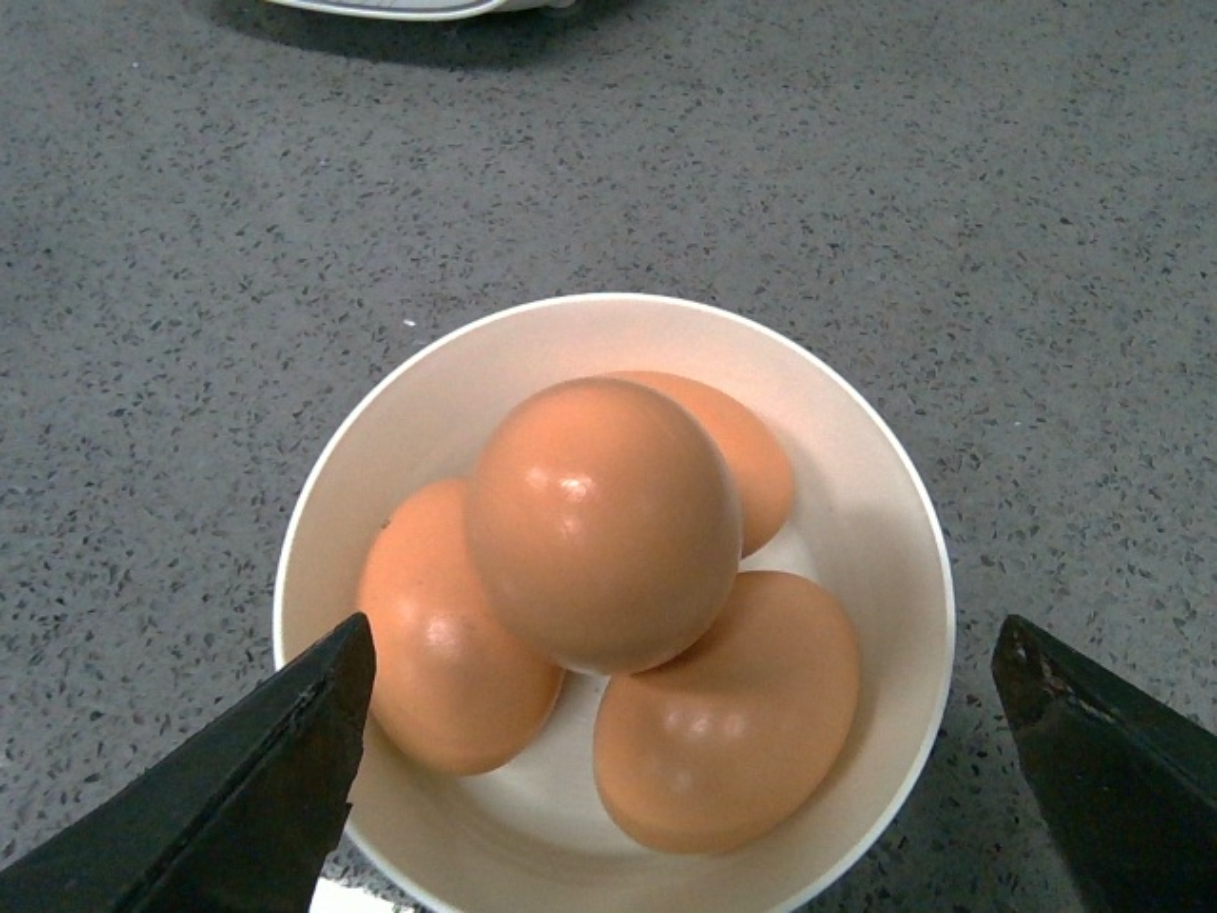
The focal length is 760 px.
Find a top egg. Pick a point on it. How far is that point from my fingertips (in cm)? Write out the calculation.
Where the fingertips would meet: at (669, 636), depth ≈ 10.0 cm
Top egg: at (605, 520), depth ≈ 10.0 cm
Forward = object depth − fingertip depth = 10.0 − 10.0 = 0.0 cm
Right of the fingertips ≈ -0.8 cm
Down from the fingertips ≈ -1.5 cm
Total distance = √(forward² + right² + down²) = √(0.0² + (-0.8)² + (-1.5)²) = 1.7 cm
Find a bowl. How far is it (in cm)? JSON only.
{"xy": [894, 516], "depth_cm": 14.0}
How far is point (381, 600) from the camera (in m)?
0.136
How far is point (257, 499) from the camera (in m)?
0.188
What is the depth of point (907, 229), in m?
0.225
